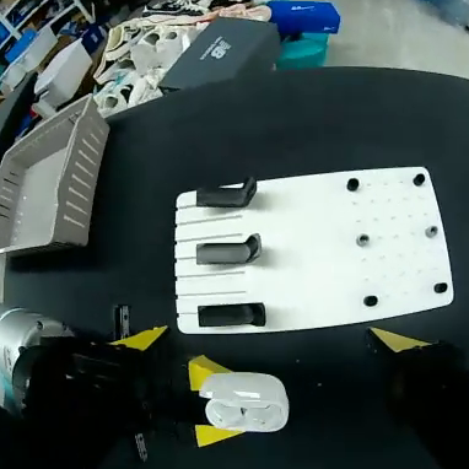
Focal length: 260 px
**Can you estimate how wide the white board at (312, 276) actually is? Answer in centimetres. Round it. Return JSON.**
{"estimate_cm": 16}

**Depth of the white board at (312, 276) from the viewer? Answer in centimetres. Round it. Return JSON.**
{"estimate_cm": 25}

